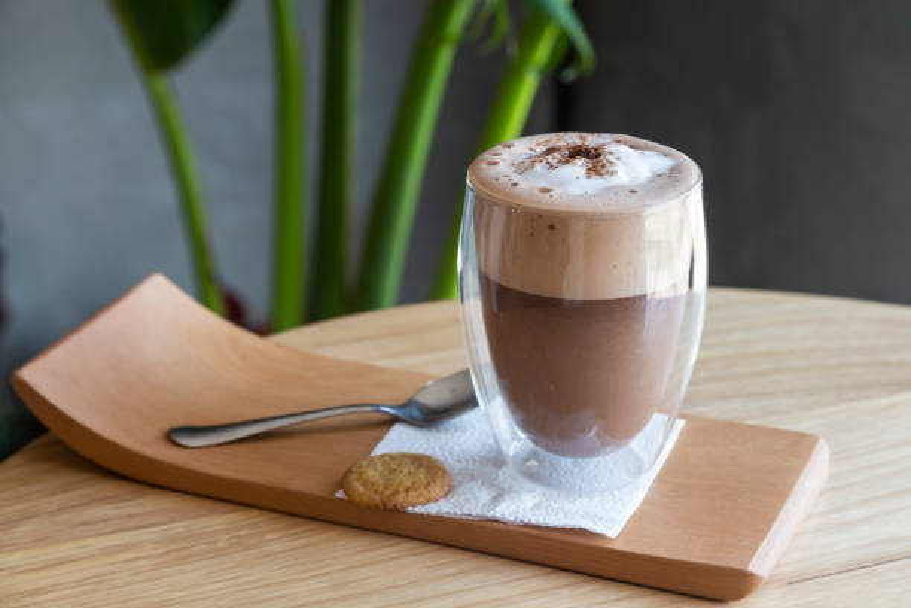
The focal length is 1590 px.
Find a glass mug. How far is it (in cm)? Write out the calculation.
Pixel: (581, 327)
Edges: (584, 491), (605, 136)
Size in pixels = √((605 - 584)² + (491 - 136)²) = 356 px
Actual size ≈ 12.3 cm
Distance = focal length × actual size / size in pixels = 1590 × 12.3 / 356 = 54.9 cm
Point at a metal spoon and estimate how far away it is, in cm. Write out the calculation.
Pixel: (410, 412)
Edges: (171, 438), (472, 394)
Size in pixels = √((472 - 171)² + (438 - 394)²) = 304 px
Actual size ≈ 11.6 cm
Distance = focal length × actual size / size in pixels = 1590 × 11.6 / 304 = 60.7 cm
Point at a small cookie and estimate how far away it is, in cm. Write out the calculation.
Pixel: (396, 480)
Edges: (343, 483), (450, 479)
Size in pixels = √((450 - 343)² + (483 - 479)²) = 107 px
Actual size ≈ 3.7 cm
Distance = focal length × actual size / size in pixels = 1590 × 3.7 / 107 = 55.0 cm
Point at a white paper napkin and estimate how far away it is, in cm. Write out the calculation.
Pixel: (515, 491)
Edges: (372, 452), (646, 491)
Size in pixels = √((646 - 372)² + (491 - 452)²) = 277 px
Actual size ≈ 9.7 cm
Distance = focal length × actual size / size in pixels = 1590 × 9.7 / 277 = 55.7 cm
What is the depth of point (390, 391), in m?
0.632
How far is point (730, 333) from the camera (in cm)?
69.7
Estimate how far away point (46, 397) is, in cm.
59.2
